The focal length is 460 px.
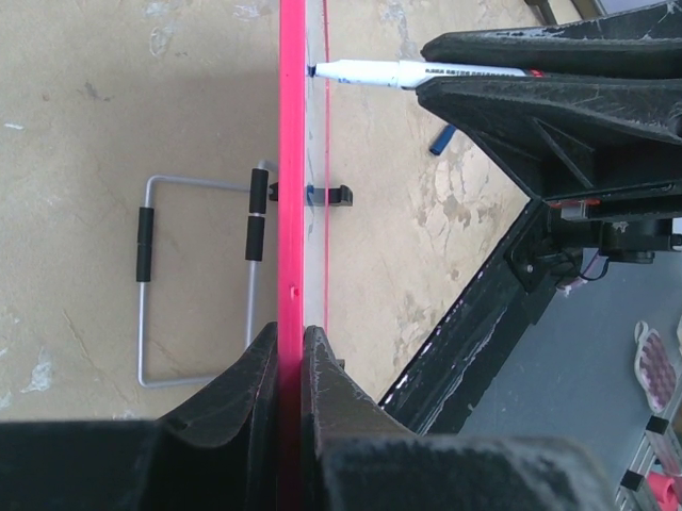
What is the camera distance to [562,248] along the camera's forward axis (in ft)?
1.970

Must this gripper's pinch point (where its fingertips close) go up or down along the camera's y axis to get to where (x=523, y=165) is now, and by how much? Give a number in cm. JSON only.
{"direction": "up", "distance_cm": 6.3}

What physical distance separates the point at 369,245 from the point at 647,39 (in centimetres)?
31.0

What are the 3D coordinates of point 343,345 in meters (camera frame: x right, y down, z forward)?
(0.002, 0.084, 0.429)

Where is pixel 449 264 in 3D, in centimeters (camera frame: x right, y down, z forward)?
(11.8, 1.0, 50.9)

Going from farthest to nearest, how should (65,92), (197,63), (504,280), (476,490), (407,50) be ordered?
(504,280), (407,50), (197,63), (65,92), (476,490)

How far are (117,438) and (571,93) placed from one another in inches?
6.21

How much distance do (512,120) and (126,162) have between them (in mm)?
257

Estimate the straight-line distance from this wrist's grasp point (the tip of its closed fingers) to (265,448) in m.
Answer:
0.067

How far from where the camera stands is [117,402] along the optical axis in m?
0.315

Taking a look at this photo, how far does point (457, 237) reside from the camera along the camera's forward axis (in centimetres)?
51.4

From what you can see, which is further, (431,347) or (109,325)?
(431,347)

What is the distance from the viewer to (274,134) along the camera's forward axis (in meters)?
0.377

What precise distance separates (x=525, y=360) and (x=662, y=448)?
0.448 metres

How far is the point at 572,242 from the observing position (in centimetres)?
57.1

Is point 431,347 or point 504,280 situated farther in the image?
point 504,280

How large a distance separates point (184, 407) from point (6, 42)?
0.995 feet

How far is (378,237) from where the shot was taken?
44.8 centimetres

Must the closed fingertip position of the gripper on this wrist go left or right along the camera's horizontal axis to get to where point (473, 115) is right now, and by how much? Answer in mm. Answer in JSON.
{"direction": "right", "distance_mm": 62}

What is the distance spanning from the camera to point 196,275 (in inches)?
13.54

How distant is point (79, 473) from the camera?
3.0 centimetres

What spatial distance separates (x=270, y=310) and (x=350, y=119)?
188 mm

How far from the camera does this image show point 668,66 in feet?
0.475

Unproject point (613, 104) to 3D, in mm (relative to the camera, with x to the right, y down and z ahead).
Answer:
(83, -46, 144)

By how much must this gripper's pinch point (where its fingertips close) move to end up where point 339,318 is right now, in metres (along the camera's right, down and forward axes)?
(0.013, 0.033, 0.277)

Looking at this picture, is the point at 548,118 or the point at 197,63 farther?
the point at 197,63

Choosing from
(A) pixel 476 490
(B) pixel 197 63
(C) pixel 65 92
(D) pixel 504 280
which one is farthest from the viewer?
(D) pixel 504 280
